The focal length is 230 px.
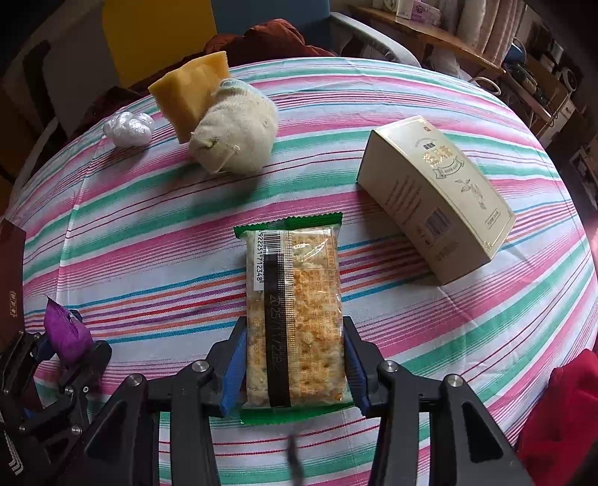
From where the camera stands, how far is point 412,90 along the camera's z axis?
0.21 m

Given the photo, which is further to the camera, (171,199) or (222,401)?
(171,199)

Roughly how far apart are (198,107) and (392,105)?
19.6 cm

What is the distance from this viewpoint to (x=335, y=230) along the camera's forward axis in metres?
0.12

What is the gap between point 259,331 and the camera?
4.03 inches

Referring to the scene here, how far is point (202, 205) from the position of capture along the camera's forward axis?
152mm

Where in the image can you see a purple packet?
(65, 333)

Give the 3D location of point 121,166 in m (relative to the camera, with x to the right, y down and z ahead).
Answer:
(-0.177, -0.096, 0.172)

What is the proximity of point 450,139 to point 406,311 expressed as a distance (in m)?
0.19

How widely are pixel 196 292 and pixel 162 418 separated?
0.09 m

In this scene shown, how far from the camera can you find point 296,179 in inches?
6.19

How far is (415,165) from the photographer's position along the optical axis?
0.329 feet

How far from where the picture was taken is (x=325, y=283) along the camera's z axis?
11.0 centimetres

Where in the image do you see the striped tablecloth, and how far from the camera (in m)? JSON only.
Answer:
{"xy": [150, 232], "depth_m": 0.146}

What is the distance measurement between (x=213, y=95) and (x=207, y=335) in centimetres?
16.8

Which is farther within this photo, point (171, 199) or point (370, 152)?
point (171, 199)

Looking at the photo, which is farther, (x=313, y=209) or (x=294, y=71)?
(x=294, y=71)

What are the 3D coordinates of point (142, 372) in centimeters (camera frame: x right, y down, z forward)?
(-9.7, 7.2, 11.1)

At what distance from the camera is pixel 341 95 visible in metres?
0.20

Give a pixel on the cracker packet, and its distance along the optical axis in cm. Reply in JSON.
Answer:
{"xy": [293, 310], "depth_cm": 10.5}
